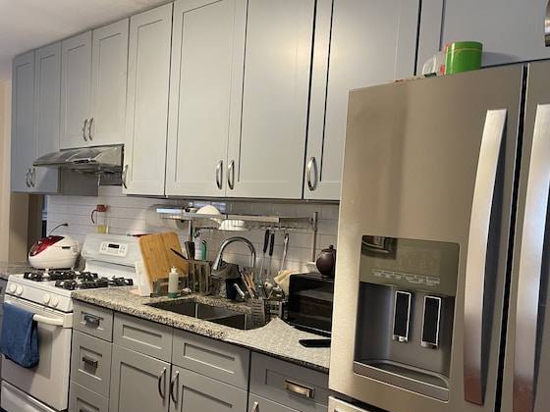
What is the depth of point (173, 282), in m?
2.588
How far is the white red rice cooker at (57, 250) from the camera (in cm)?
338.1
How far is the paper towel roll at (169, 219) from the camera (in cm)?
319.9
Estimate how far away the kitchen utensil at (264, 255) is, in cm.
256.8
